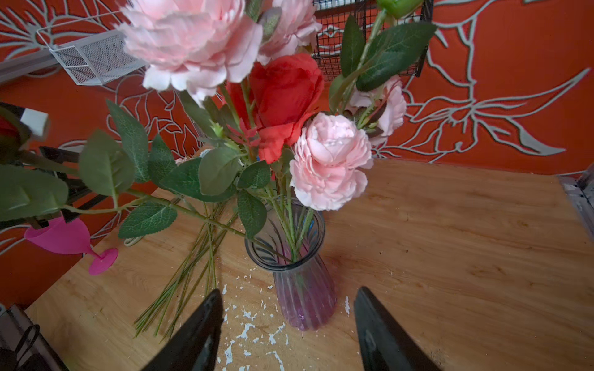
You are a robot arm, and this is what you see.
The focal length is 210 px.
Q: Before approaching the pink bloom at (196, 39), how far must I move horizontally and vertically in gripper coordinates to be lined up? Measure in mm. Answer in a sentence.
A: The gripper should go 43 mm left and 99 mm up.
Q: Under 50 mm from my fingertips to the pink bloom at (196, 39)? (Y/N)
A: N.
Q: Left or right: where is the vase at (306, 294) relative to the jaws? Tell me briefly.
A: Right, as far as I can tell.
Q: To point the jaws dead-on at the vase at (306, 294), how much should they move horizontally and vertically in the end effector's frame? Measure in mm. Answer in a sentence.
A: The sideways and vertical offset from the gripper's axis to the vase at (306, 294) is 26 mm right and 185 mm down.
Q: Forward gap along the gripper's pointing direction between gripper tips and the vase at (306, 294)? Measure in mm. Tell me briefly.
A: Still 135 mm.
